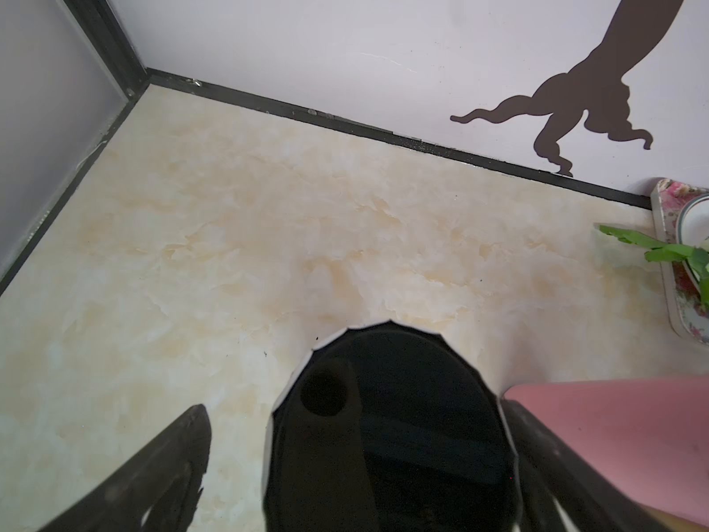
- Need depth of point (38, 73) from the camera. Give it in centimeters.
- Approx. 31.4cm
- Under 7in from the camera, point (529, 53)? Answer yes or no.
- No
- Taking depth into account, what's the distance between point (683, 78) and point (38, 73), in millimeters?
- Approx. 696mm
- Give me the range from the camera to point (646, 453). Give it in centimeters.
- Approx. 15.7cm
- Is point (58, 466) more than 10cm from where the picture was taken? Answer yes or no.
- Yes
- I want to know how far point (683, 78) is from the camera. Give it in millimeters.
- Approx. 311mm
